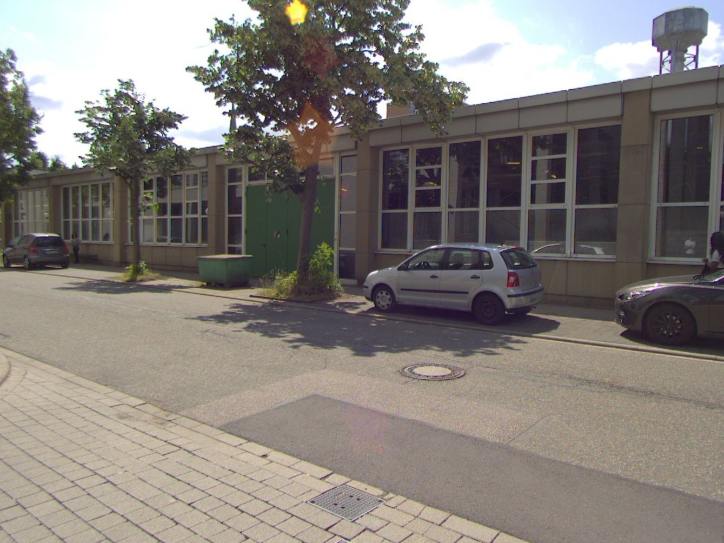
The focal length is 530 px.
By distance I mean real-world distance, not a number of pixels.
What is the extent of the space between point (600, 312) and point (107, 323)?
9.47 m

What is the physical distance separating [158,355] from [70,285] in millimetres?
9826

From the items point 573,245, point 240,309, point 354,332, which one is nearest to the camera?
point 354,332

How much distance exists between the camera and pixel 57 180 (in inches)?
1213

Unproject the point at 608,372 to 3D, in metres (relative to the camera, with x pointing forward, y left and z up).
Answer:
(6.39, -2.94, -1.15)

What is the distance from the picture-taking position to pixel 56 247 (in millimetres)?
24440

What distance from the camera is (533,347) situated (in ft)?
26.0

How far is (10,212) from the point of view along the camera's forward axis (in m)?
35.7

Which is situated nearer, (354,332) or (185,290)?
(354,332)

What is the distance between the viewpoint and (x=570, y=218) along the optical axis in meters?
13.1

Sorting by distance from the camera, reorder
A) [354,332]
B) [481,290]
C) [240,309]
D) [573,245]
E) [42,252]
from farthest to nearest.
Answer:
[42,252]
[573,245]
[240,309]
[481,290]
[354,332]

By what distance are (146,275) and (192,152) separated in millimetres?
4573

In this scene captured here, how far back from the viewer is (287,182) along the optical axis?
13.9 m

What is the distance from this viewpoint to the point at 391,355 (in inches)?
271

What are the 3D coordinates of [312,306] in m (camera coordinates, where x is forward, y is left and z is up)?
(12.05, 1.13, -0.77)

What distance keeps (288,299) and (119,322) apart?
167 inches

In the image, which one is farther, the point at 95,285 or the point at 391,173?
the point at 391,173

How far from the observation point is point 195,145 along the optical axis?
1949 cm

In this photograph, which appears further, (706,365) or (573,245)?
(573,245)

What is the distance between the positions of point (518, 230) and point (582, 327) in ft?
15.7

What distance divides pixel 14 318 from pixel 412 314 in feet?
24.2

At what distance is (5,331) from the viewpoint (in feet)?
27.5

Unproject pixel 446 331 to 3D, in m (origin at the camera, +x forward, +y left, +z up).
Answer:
(9.25, -1.47, -1.00)
